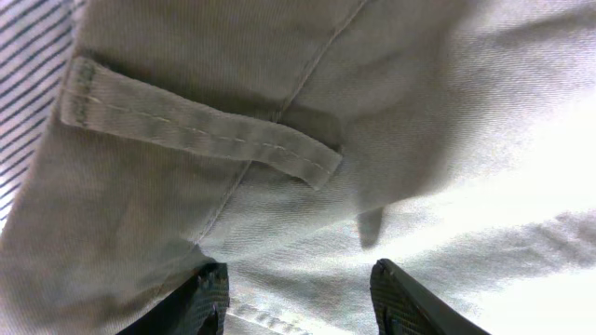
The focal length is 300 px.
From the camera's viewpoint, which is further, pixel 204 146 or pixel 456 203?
pixel 456 203

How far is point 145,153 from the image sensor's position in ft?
0.23

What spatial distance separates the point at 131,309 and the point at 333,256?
0.07 metres

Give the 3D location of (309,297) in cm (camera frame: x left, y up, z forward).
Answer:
(-0.4, -5.1, 11.9)

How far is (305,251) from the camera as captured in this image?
106 mm

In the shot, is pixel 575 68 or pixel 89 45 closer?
pixel 89 45

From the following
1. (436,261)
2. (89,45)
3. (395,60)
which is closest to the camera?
(89,45)

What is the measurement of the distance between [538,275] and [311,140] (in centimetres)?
14.5

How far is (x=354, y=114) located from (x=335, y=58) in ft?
0.05

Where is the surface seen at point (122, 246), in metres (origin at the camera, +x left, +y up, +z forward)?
(0.046, -0.020, 0.078)

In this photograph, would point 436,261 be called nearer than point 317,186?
No

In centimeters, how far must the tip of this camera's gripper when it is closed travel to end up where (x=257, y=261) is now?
1.5

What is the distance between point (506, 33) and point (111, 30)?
10.0cm

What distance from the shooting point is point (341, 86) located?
7.7cm

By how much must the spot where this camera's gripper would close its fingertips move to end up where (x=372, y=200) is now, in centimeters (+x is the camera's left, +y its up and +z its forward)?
(-2.4, 2.3, 0.1)

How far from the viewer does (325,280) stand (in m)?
0.12

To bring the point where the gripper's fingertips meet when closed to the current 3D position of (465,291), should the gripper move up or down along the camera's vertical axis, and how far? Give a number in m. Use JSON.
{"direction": "down", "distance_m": 0.025}

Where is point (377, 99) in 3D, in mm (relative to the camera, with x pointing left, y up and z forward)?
(-21, 19, 82)

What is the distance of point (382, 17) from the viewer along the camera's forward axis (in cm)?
7.1

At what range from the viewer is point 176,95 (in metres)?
0.07

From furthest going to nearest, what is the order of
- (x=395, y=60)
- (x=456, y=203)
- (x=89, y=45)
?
(x=456, y=203), (x=395, y=60), (x=89, y=45)

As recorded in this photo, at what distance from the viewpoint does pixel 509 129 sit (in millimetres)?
100

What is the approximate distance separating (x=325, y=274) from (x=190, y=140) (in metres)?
0.07

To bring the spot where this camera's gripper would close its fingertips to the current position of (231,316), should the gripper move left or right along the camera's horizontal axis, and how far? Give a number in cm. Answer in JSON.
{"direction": "left", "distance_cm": 2.4}

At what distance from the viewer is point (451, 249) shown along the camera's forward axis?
0.13 meters

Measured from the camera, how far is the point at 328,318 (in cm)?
12.6

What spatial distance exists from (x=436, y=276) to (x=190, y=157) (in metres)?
0.12
